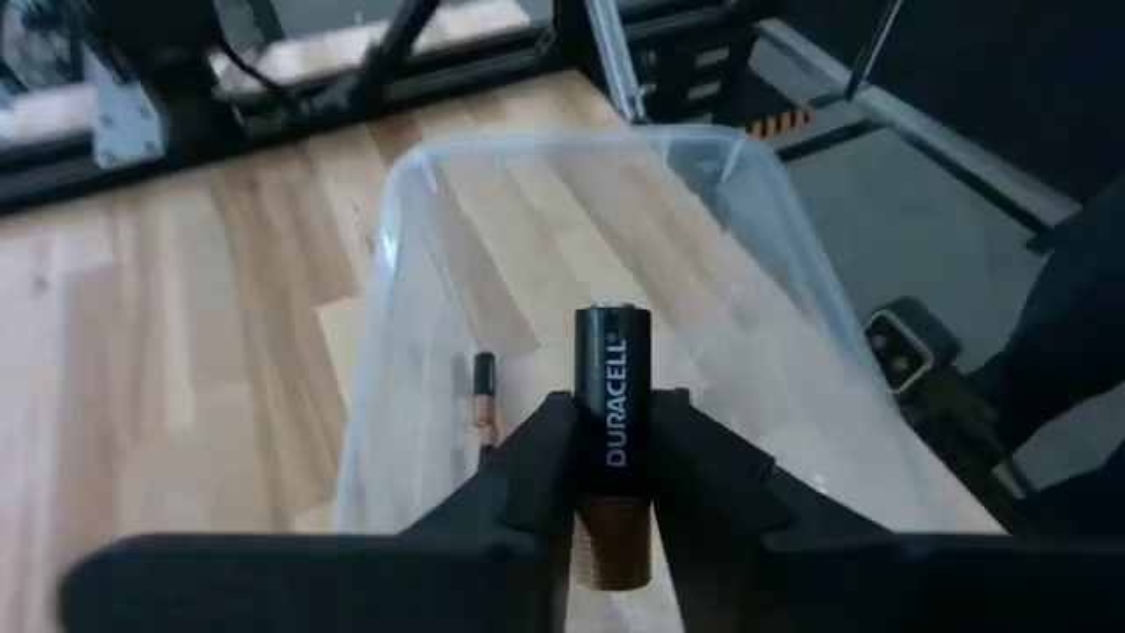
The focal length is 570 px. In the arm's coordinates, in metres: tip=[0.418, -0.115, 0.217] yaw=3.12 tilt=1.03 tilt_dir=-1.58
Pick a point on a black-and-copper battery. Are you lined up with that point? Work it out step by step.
Black-and-copper battery: pixel (614, 377)
Where the gripper would land if lowered vertically: (619, 420)
Gap right in the image: about -0.002 m
Gap up in the image: about -0.003 m
Image right, in the arm's axes = (cos(yaw), sin(yaw)) = (cos(3.12), sin(3.12)) = (-1.000, 0.022)
Image up, in the arm's axes = (-sin(yaw), cos(yaw)) = (-0.022, -1.000)
Move = gap right * image right + gap up * image up = -0.002 * (-1.000, 0.022) + (-0.003) * (-0.022, -1.000) = (0.002, 0.003) m
New position = tip + move = (0.418, -0.115) + (0.002, 0.003) = (0.420, -0.112) m
Length of the move = sqrt(0.002^2 + 0.003^2) = 0.004 m
Lined up (within 0.02 m)? 0.004 < 0.02, so yes
